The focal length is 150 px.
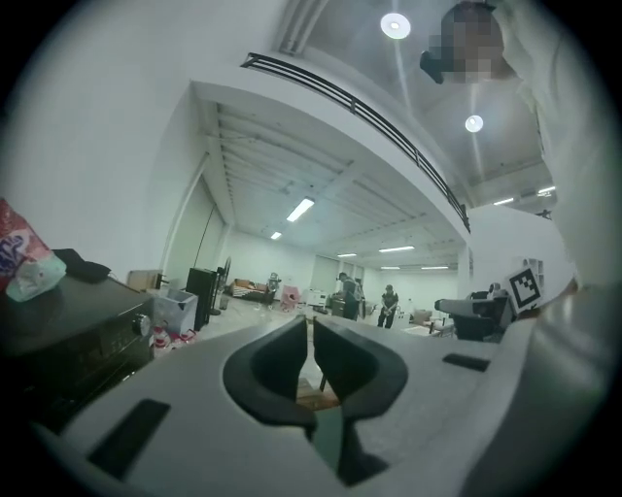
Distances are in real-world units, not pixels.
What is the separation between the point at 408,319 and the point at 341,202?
17.681 ft

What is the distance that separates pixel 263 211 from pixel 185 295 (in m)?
3.057

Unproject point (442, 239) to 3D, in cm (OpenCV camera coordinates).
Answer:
(371.3, -13.5, 324.6)

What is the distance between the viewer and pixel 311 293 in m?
6.329

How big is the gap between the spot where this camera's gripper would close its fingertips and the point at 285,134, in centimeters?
205.0

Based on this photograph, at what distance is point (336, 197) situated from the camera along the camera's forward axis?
2.733 metres

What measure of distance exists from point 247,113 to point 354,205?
2376 millimetres

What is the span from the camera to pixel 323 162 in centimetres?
194.1

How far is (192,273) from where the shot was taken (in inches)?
81.32

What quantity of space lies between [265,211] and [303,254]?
113.73 inches

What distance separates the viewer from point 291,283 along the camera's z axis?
613.2 centimetres

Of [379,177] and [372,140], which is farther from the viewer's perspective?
[379,177]

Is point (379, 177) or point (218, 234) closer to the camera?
point (379, 177)

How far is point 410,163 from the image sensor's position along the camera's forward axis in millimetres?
1643

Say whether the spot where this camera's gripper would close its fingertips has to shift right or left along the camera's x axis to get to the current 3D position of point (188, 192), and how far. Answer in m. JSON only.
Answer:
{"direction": "left", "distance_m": 1.644}

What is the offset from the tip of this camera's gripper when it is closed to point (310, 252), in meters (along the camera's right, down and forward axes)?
(0.063, 0.333, 6.338)

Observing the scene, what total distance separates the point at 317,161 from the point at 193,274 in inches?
104.84

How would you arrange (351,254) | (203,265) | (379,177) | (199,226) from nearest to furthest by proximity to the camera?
(379,177)
(199,226)
(203,265)
(351,254)

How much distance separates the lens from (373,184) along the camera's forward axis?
2.127m

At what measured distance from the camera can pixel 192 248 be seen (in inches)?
105.67

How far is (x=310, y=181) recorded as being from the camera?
7.903 ft

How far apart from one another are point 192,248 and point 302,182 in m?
2.690

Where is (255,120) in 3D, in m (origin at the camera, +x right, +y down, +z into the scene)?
(-0.644, -1.484, 1.395)

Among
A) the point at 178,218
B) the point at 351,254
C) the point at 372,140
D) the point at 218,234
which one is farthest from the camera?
the point at 351,254

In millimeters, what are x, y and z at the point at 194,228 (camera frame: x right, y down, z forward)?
(-2316, -316, 2541)

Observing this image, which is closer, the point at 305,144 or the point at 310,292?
the point at 305,144

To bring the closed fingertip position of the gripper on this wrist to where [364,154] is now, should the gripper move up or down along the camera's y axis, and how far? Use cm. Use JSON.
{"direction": "up", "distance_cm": 101.7}
